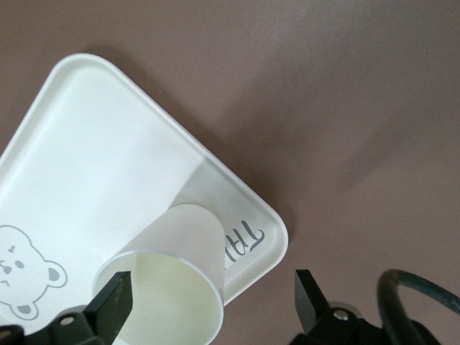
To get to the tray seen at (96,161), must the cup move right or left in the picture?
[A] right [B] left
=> B
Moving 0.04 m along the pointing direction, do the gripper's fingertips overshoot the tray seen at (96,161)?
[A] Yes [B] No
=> B
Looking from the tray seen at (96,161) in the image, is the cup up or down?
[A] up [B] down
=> B
